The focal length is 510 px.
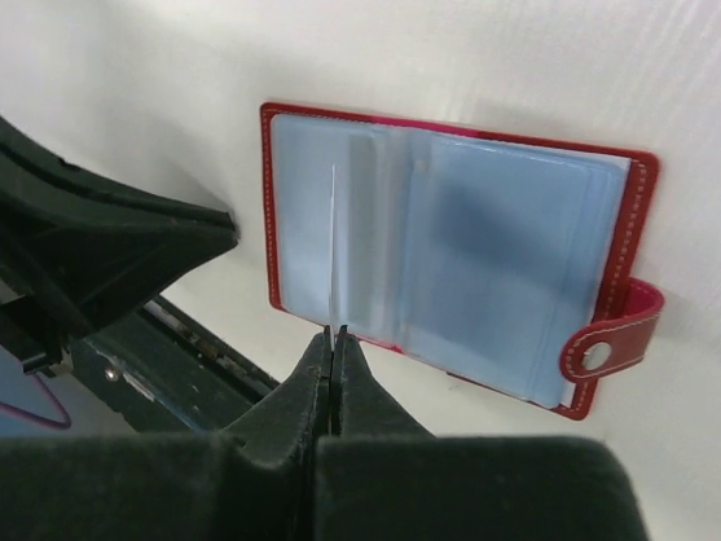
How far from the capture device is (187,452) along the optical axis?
33 mm

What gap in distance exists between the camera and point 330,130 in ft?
0.677

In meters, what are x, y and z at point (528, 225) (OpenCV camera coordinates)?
(0.058, -0.015, 0.175)

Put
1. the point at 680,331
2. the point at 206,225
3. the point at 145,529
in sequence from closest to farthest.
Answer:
the point at 145,529 → the point at 680,331 → the point at 206,225

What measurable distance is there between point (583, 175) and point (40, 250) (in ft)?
0.661

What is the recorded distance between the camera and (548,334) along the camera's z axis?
18.5cm

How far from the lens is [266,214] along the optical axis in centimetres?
24.8

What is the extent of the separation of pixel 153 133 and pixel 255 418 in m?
0.235

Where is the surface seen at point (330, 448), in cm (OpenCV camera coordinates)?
(-0.2, 1.3, 3.8)

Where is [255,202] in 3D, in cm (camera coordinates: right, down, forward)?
(-5.2, -3.4, 25.1)

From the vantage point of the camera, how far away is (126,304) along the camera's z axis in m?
0.240

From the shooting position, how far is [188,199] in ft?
0.915

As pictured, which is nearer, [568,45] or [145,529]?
[145,529]

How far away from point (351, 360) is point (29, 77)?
32.7 centimetres

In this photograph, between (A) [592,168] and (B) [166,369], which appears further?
(B) [166,369]

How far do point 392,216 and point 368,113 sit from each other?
42 millimetres

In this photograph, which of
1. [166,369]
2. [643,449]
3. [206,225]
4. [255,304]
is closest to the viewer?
[643,449]

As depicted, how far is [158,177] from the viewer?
0.939ft

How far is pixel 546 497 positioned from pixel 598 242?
0.495ft

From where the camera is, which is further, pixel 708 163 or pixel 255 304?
pixel 255 304

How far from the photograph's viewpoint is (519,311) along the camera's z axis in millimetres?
188

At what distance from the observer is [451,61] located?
176mm

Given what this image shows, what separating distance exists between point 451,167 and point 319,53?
73mm
